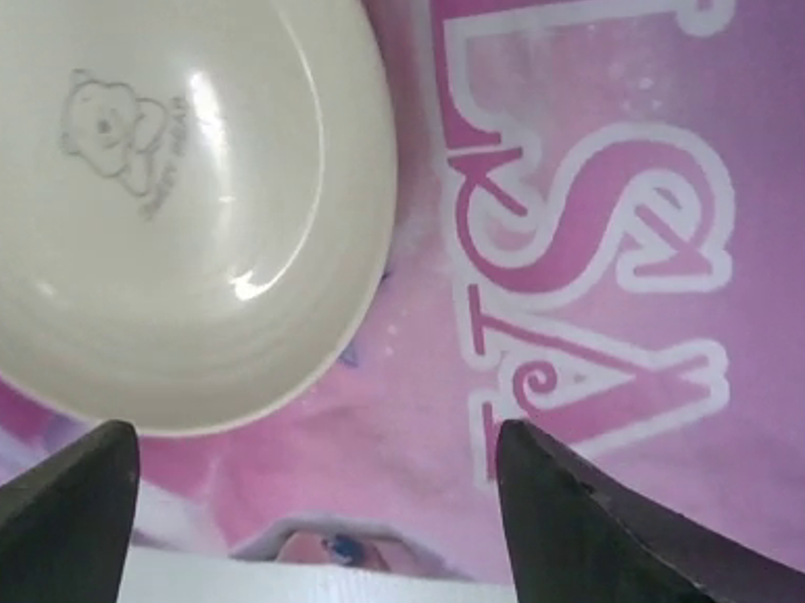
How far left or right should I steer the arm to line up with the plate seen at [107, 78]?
The arm's lateral step to align the jaws with the plate is 6.8 cm to the left.
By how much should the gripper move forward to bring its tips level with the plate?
Counting only the direction the gripper points, the plate is ahead of the jaw tips by 14.5 cm.
